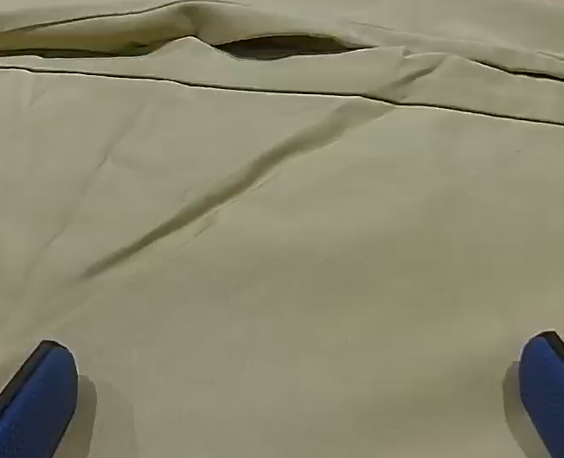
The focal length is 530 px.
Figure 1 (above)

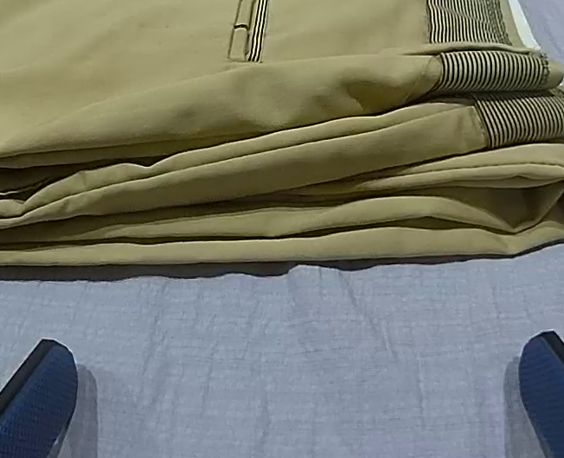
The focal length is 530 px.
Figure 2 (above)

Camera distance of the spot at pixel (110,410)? 11.1 centimetres.
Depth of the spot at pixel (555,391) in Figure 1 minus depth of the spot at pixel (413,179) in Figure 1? -6.5 centimetres.
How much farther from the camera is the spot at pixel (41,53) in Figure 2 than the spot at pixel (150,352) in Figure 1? 5.7 centimetres.
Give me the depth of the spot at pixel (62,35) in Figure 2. 17.5 centimetres.
